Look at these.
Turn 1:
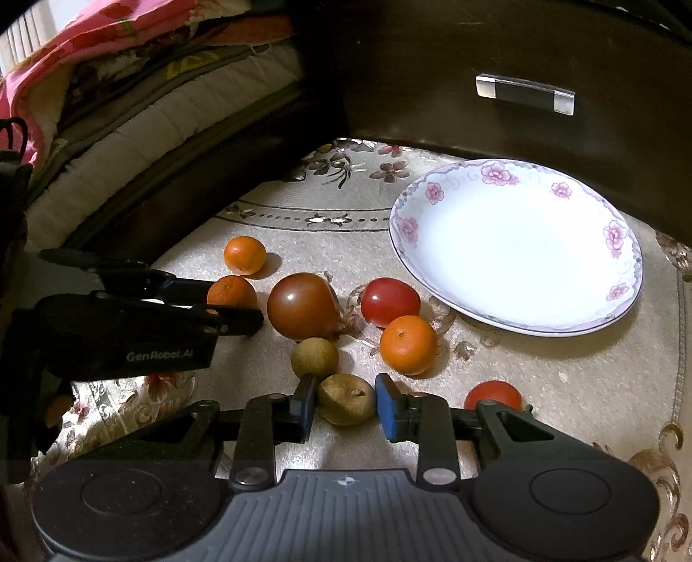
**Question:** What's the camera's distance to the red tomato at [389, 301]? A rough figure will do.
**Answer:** 0.18 metres.

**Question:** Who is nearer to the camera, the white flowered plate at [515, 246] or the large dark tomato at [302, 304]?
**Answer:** The large dark tomato.

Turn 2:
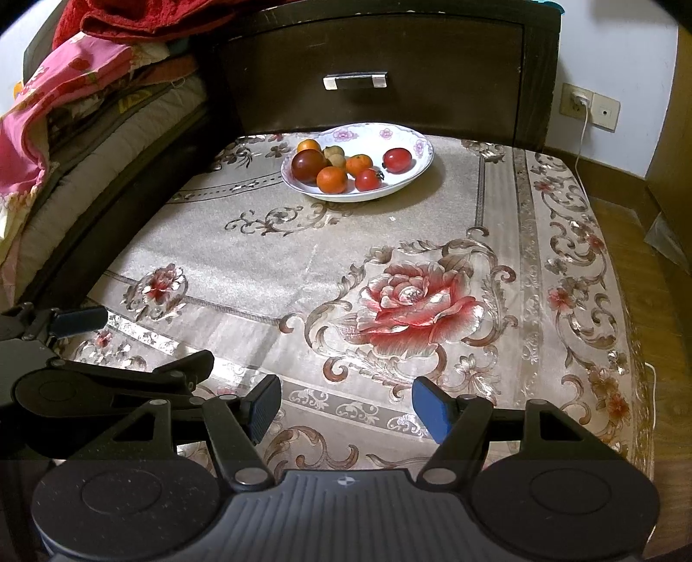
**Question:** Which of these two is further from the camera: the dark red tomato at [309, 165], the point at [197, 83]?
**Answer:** The point at [197, 83].

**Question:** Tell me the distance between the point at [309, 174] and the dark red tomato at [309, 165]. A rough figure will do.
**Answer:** 0.01 metres.

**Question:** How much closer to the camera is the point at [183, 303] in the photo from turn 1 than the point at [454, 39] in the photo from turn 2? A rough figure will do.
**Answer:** 0.08 metres.

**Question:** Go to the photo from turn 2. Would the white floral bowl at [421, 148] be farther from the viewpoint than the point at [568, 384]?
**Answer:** Yes.

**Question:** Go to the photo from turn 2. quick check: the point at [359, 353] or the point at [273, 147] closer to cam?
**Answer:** The point at [359, 353].

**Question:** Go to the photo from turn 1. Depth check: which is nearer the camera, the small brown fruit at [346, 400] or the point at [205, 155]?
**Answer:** The small brown fruit at [346, 400].

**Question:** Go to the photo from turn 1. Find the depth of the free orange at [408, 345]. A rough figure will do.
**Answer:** 0.16 metres.

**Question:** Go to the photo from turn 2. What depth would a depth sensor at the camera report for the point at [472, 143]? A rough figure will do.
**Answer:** 0.37 metres.

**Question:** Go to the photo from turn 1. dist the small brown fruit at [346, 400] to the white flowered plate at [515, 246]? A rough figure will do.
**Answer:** 0.16 metres.

